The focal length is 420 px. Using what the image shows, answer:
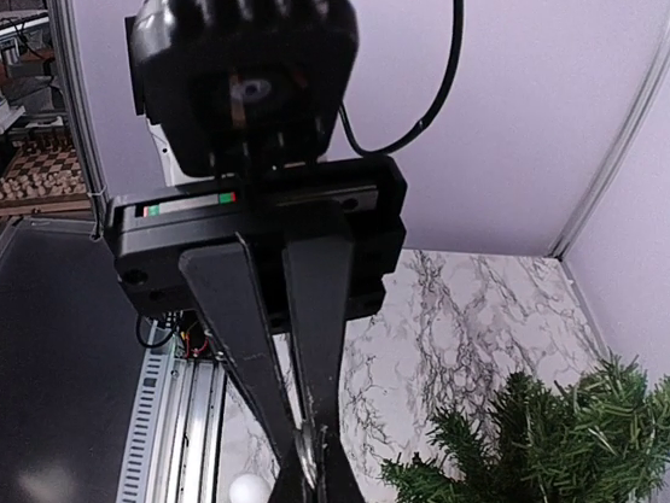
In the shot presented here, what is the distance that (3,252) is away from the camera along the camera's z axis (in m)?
0.654

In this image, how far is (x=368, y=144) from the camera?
70.3cm

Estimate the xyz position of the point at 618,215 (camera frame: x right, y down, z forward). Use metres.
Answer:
(0.593, -0.071, 0.729)

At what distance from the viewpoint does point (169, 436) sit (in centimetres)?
50.0

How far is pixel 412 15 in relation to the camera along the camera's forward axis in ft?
1.784

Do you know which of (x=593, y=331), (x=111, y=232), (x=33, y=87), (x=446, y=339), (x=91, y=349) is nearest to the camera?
(x=111, y=232)

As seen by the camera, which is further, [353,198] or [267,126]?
[353,198]

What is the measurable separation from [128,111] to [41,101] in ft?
2.696

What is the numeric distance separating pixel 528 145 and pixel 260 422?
2.515 ft

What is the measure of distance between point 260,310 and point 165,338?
21.49 inches

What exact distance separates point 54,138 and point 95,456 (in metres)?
0.842

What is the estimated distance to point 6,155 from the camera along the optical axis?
890 millimetres

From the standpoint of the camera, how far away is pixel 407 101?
64.9cm

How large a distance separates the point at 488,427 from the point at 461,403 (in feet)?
0.192

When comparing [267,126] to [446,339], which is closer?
[267,126]

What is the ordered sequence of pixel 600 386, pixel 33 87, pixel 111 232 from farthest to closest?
pixel 33 87 → pixel 600 386 → pixel 111 232

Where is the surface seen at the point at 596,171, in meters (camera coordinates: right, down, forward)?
(0.569, -0.167, 0.768)

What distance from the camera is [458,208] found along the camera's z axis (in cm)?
82.0

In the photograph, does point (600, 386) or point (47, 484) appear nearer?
point (600, 386)

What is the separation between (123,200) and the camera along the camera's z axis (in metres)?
0.120

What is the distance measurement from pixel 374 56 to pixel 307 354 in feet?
1.915

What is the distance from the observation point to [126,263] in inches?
4.31

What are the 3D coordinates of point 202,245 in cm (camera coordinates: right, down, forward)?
(-3.7, -0.2, 11.3)
